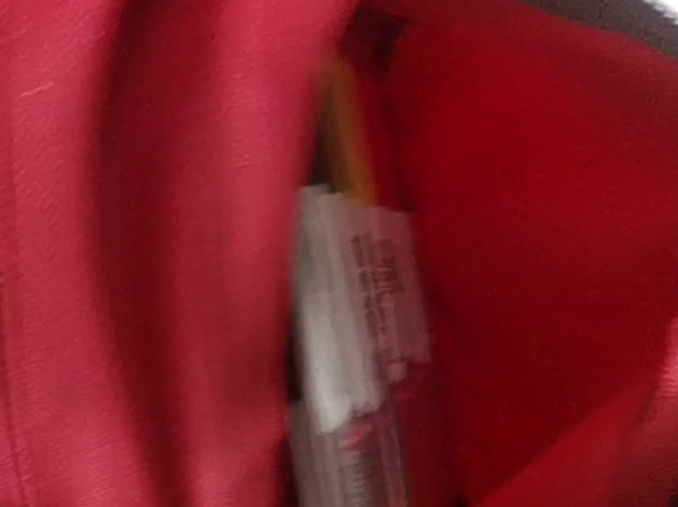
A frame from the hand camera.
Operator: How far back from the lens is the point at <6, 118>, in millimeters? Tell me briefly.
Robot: Along the camera's viewing axis, the point at <6, 118> is 77 mm out.
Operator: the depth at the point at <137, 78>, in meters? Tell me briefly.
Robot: From the viewpoint of this photo, the point at <137, 78> is 0.08 m away.
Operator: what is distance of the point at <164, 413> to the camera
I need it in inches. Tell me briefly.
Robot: The point at <164, 413> has a depth from the camera of 3 in.
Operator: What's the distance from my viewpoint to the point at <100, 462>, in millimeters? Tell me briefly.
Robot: The estimated depth of the point at <100, 462> from the camera is 82 mm.
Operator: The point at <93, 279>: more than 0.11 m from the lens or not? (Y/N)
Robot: N
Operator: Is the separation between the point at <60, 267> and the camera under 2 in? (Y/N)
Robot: N
